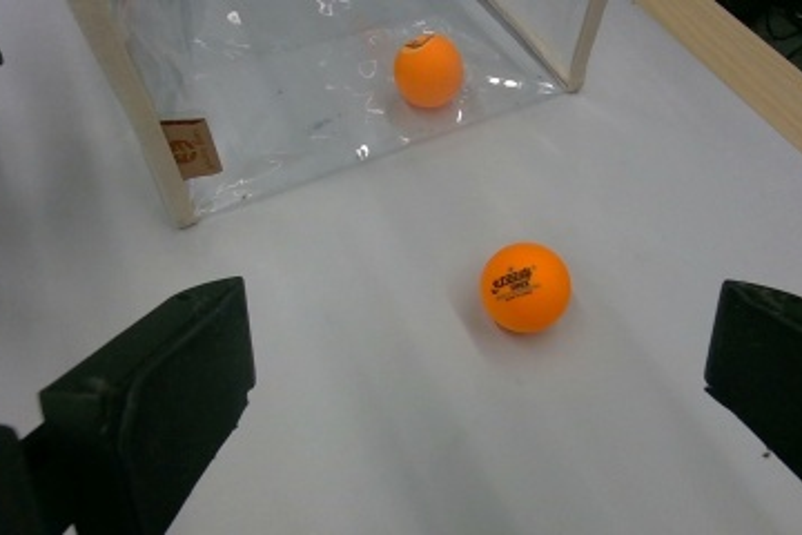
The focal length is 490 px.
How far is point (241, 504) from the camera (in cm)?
18.5
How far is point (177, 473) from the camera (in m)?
0.063
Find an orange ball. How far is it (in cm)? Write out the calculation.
Location: (526, 290)
Edges: (494, 256), (556, 317)
Apparent size = √((556 − 494)² + (317 − 256)²) = 87 px
True size ≈ 3.6 cm
Distance from the camera = focal length × true size / apparent size = 490 × 3.6 / 87 = 20.3 cm
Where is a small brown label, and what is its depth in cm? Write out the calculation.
Location: (188, 134)
Edges: (173, 152), (211, 140)
Apparent size = √((211 − 173)² + (152 − 140)²) = 40 px
True size ≈ 1.7 cm
Distance from the camera = focal length × true size / apparent size = 490 × 1.7 / 40 = 20.8 cm
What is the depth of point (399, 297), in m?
0.231
